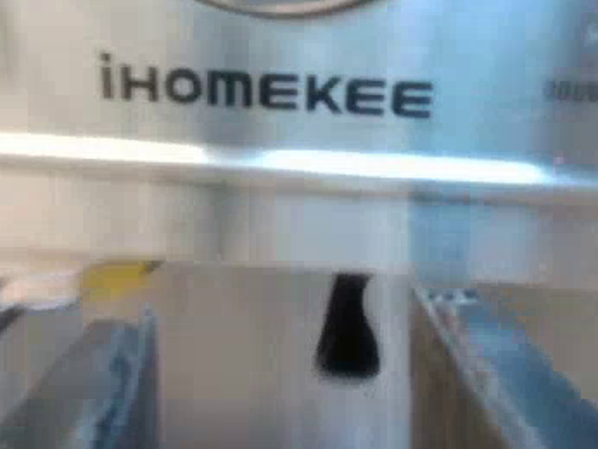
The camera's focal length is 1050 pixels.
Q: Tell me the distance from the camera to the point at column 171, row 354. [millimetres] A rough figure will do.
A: 290 millimeters
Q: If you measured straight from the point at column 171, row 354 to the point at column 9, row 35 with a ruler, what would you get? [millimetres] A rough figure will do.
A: 170 millimeters
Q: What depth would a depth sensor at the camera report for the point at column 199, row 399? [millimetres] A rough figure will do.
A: 294 millimeters
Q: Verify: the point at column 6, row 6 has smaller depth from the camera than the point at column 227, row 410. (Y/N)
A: Y
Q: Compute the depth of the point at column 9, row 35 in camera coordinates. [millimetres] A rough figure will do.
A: 131 millimeters
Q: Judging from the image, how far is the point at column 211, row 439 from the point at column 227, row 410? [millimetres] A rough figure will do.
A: 10 millimeters
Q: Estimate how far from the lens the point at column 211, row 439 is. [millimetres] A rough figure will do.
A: 299 millimeters
